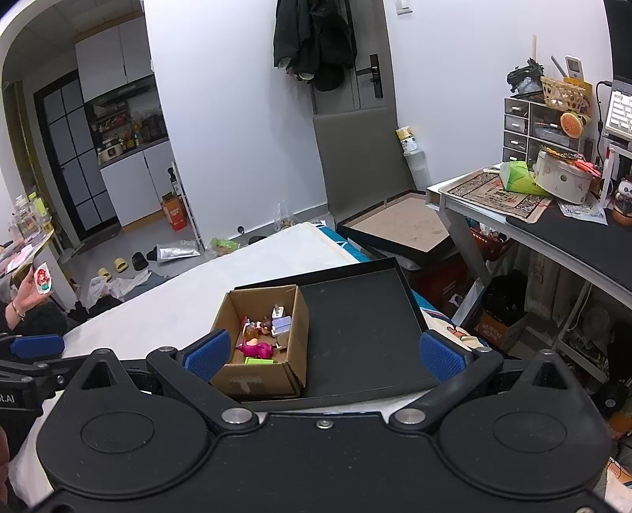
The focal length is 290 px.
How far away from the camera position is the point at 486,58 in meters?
0.633

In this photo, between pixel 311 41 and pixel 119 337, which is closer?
pixel 119 337

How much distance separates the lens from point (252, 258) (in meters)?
0.874

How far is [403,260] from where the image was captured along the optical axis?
2.533 ft

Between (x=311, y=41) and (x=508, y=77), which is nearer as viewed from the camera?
(x=508, y=77)

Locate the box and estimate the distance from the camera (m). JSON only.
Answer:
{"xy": [257, 379], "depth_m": 0.429}

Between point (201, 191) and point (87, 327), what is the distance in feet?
3.771

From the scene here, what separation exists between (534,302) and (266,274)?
30.08 inches

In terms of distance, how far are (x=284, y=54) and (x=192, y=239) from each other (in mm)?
1495

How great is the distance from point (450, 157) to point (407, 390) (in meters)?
0.874

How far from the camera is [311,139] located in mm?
1826

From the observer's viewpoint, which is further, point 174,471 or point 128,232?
point 128,232

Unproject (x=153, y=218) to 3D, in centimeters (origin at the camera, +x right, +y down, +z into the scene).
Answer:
(-173.0, -42.7, 258.3)

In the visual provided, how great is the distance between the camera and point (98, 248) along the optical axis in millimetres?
2319

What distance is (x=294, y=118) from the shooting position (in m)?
1.702

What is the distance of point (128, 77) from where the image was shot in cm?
193.4

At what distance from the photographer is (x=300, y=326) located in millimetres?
523

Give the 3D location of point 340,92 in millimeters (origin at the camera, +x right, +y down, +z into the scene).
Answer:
(85, -917, 1413)
